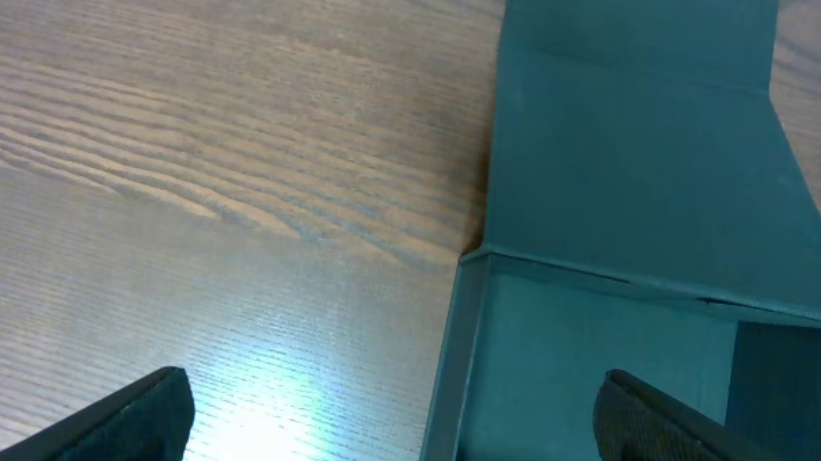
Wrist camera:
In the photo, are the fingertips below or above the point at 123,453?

above

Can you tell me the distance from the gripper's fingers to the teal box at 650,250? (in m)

0.204

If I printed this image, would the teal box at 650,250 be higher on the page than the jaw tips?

yes

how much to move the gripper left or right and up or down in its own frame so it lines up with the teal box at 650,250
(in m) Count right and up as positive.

[0.142, -0.040]

